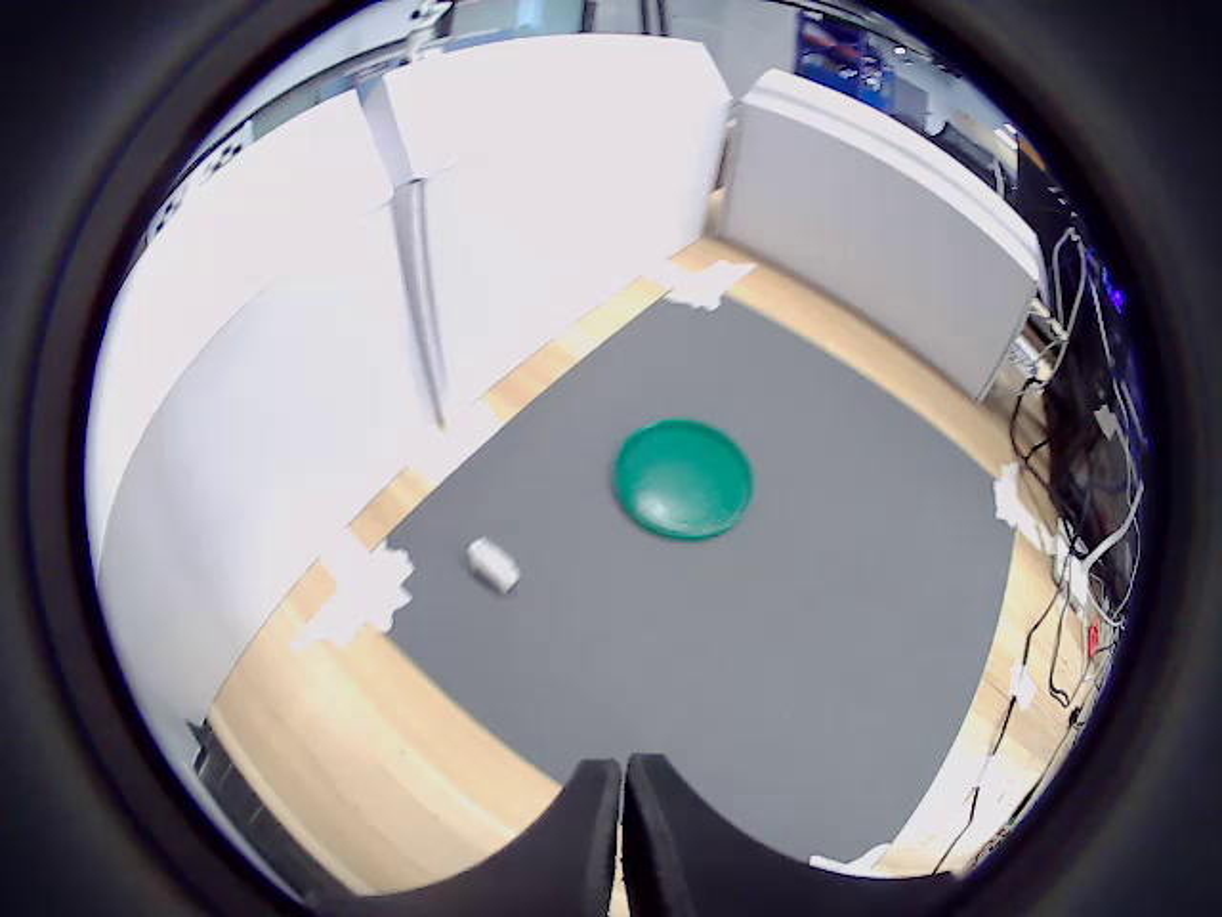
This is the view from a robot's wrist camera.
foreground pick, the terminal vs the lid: the terminal
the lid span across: 8.6 cm
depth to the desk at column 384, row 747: 22.7 cm
